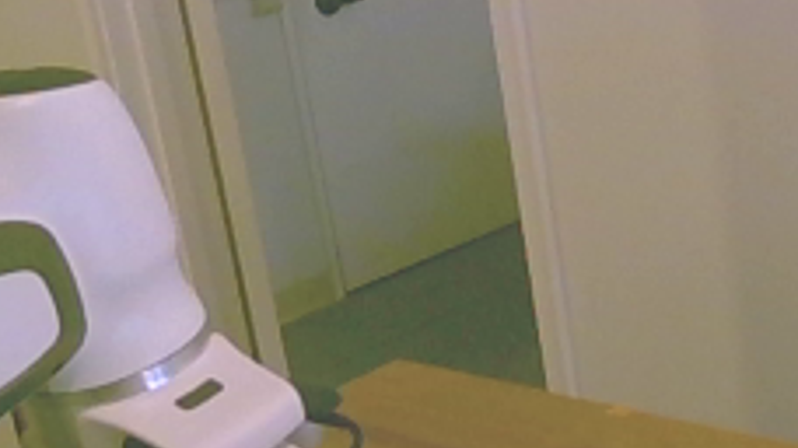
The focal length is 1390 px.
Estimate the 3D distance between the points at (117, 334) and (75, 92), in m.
0.104
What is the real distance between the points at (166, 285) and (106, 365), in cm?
4.2
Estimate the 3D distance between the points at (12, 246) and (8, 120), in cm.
5.4
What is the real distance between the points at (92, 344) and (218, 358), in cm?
6.0
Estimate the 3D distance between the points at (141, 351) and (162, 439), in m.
0.041
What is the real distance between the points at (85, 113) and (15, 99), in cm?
2.8
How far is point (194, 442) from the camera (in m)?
0.582
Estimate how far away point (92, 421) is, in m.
0.597
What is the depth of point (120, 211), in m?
0.585
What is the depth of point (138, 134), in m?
0.600
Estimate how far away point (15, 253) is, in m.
0.538
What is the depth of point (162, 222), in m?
0.606
